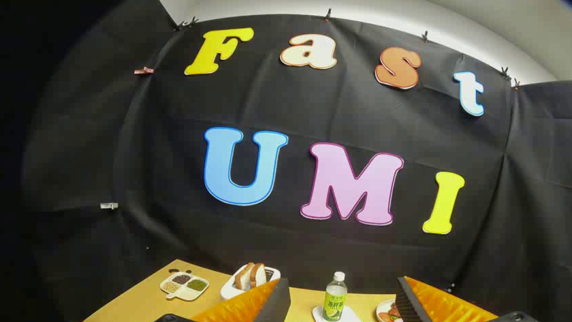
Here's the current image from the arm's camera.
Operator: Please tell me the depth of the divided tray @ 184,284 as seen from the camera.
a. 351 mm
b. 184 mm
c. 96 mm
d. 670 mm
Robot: d. 670 mm
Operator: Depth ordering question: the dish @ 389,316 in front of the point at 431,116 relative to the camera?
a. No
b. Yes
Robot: b. Yes
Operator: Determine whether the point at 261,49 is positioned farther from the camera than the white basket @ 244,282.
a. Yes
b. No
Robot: a. Yes
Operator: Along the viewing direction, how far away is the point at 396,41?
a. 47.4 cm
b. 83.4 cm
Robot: b. 83.4 cm
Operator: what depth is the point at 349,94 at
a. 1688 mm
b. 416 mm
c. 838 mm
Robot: c. 838 mm
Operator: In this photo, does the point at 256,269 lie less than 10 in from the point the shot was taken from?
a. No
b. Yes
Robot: a. No
